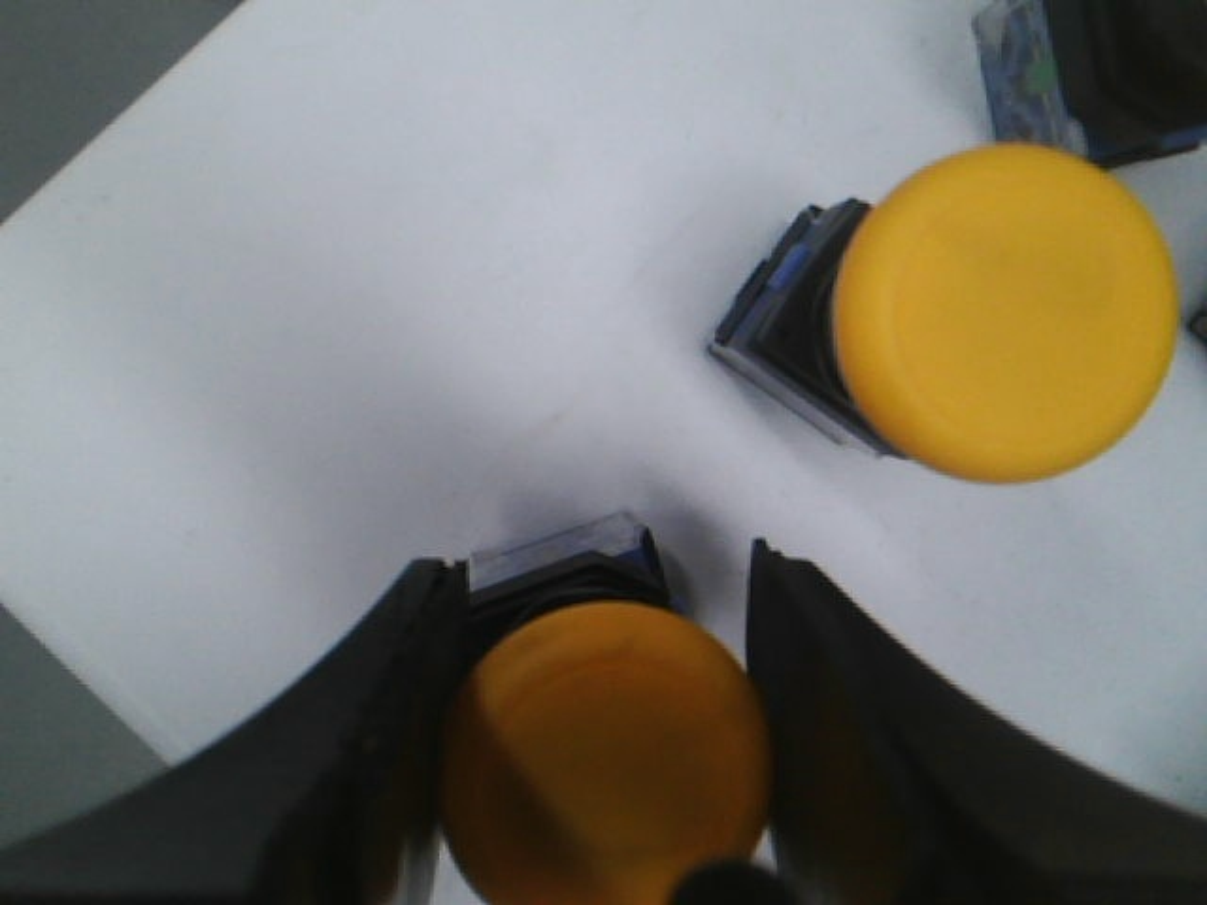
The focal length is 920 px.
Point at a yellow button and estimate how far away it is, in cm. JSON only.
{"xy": [1008, 287], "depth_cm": 10.2}
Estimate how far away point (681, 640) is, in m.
0.104
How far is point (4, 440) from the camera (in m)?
0.170
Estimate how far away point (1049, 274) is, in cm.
10.3
